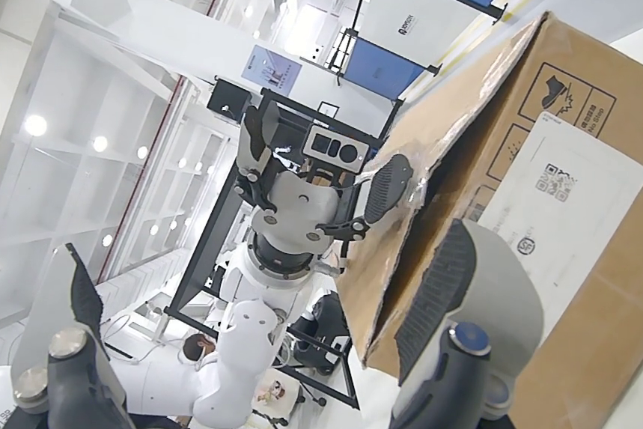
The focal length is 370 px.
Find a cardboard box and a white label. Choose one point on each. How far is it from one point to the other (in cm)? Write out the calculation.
Cardboard box: pixel (613, 180), depth ~ 20.2 cm
White label: pixel (567, 191), depth ~ 20.7 cm
Difference across the image ~ 2.6 cm
Depth difference = 20.7 - 20.2 = 0.5 cm
Total distance = sqrt(difference across the image**2 + depth difference**2) = sqrt(2.6**2 + 0.5**2) = 2.6 cm
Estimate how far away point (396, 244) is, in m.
0.26
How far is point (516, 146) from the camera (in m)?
0.21
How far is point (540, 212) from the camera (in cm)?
21.0
